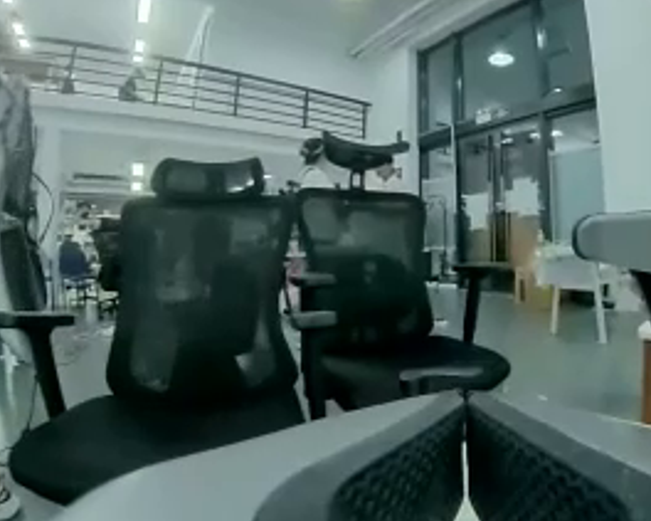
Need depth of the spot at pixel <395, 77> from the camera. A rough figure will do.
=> 6.04 meters from the camera.
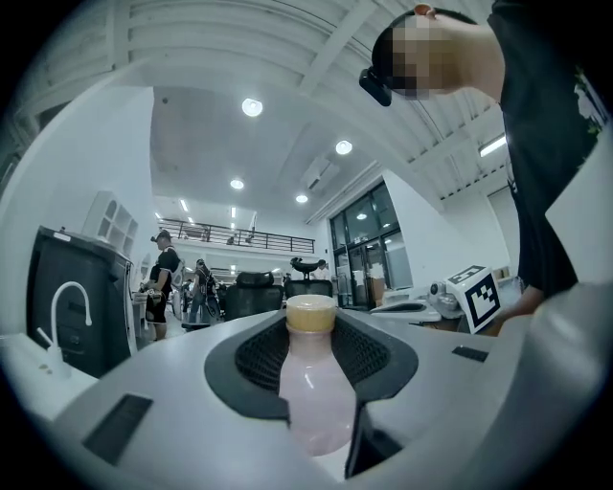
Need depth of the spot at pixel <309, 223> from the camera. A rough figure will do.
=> 7.74 meters from the camera.
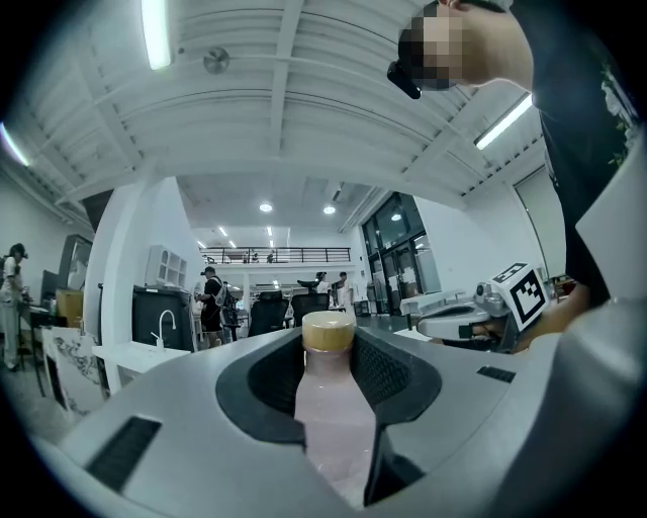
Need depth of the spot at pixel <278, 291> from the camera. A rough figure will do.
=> 2.05 meters from the camera.
